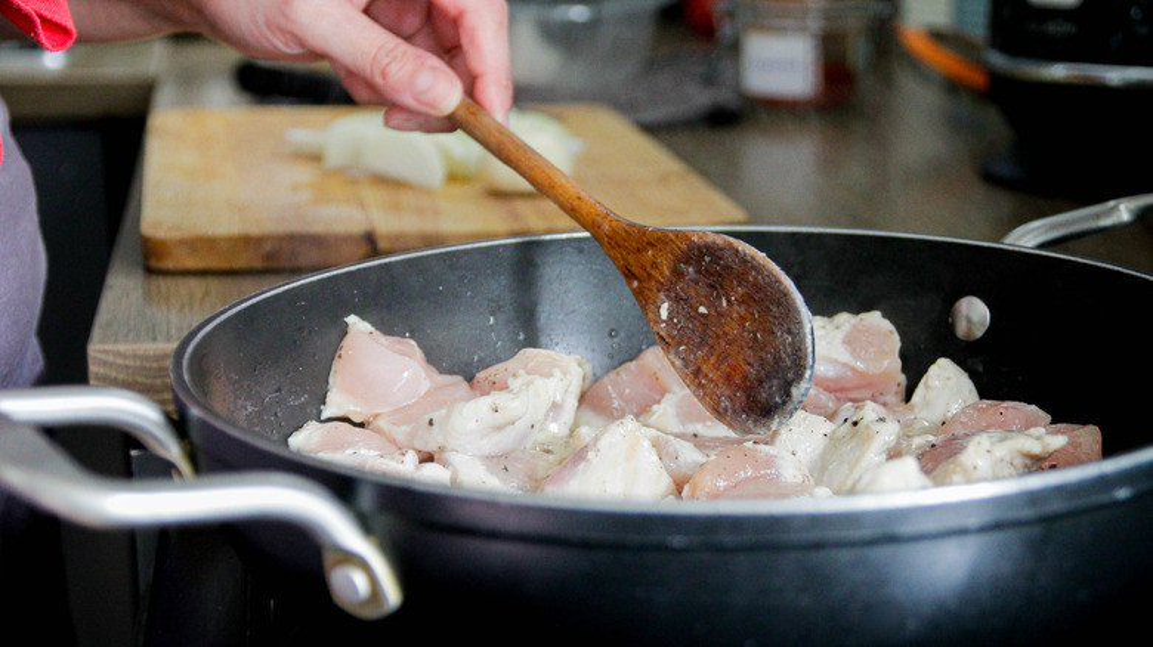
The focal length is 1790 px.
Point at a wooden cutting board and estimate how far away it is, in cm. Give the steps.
Position in the image: (358, 219)
Edge pixels: (145, 197), (726, 197)
Span in the image = 726 - 145 = 581 px
True span ≈ 33.4 cm
Distance from the camera = focal length * true span / span in the image = 1790 * 33.4 / 581 = 102.9 cm
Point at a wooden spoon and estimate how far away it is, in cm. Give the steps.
Position in the image: (689, 293)
Edge pixels: (464, 98), (804, 396)
Span in the image = sqrt((804 - 464)^2 + (396 - 98)^2) = 452 px
True span ≈ 18.3 cm
Distance from the camera = focal length * true span / span in the image = 1790 * 18.3 / 452 = 72.5 cm
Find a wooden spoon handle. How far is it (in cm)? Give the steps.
Position in the image: (535, 169)
Edge pixels: (457, 107), (609, 229)
Span in the image = sqrt((609 - 457)^2 + (229 - 107)^2) = 195 px
True span ≈ 8.4 cm
Distance from the camera = focal length * true span / span in the image = 1790 * 8.4 / 195 = 77.1 cm
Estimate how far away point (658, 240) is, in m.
0.737
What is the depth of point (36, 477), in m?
0.513
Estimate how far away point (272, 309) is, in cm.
70.4
